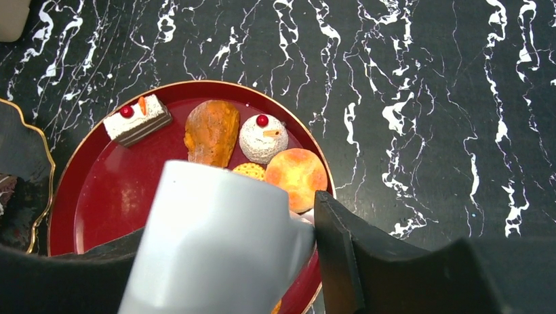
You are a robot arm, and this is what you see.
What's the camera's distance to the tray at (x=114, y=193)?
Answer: About 33.6 cm.
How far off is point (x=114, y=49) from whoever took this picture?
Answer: About 39.1 cm.
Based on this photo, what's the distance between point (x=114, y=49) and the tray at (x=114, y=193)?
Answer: About 19.5 cm.
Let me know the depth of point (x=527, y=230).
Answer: About 31.3 cm.
